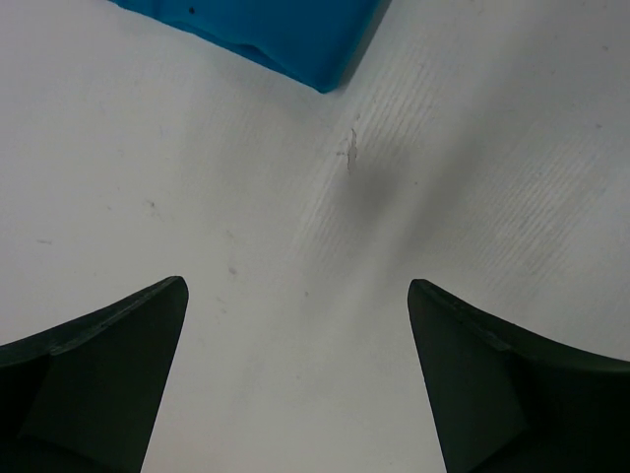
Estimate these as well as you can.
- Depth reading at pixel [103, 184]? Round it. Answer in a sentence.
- The distance from the camera to pixel [103, 184] comes out to 32 cm.
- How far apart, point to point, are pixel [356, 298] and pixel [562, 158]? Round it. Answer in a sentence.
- Measured point to point, pixel [356, 298] and pixel [562, 158] are 16 cm apart.
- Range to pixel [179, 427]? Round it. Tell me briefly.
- The distance from the camera to pixel [179, 427] is 37 cm.
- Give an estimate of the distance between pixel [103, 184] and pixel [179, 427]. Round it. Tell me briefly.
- The distance from pixel [103, 184] to pixel [179, 427] is 24 cm.
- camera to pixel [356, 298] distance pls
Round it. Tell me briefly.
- Pixel [356, 298] lies at roughly 28 cm from the camera.
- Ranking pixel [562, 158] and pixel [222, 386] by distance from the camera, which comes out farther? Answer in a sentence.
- Of the two, pixel [562, 158] and pixel [222, 386], the farther is pixel [222, 386].
